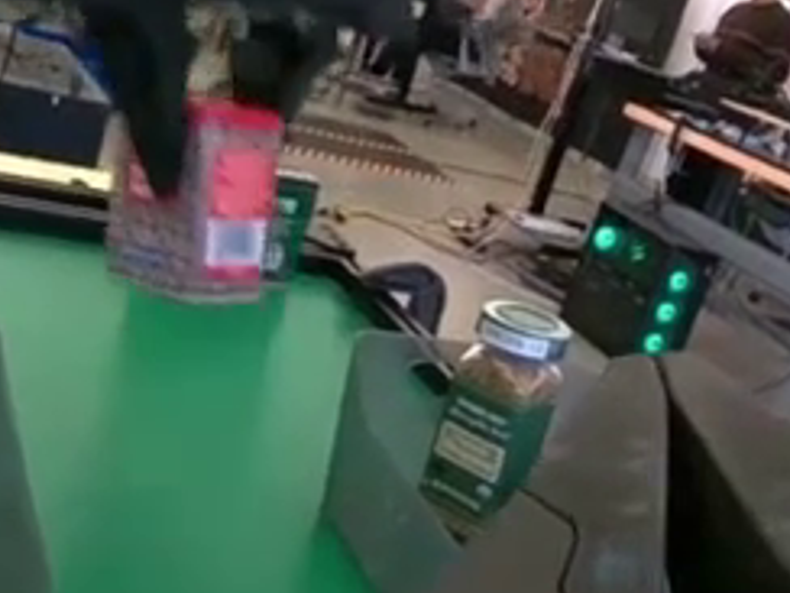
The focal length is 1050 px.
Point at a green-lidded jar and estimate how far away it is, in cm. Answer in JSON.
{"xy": [496, 403], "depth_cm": 49.7}
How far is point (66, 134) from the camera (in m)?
2.515
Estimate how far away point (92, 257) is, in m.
0.713
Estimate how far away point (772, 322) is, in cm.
440.6
